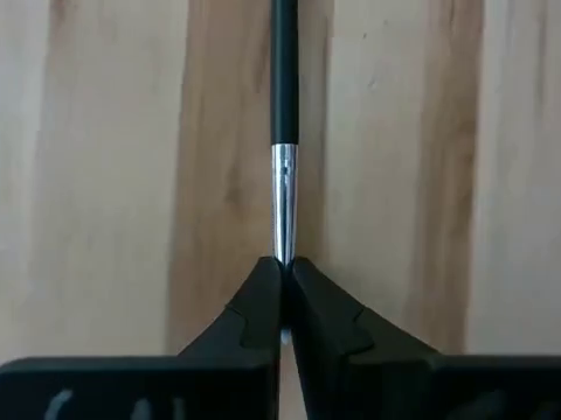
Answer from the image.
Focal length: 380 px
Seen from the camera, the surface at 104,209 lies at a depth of 9.6 centimetres.
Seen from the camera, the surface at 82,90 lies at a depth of 9.6 centimetres.
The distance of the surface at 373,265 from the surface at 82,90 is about 8.9 centimetres.
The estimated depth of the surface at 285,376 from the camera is 9.8 centimetres.
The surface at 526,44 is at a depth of 10.3 centimetres.
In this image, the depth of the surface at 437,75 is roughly 10.1 centimetres.
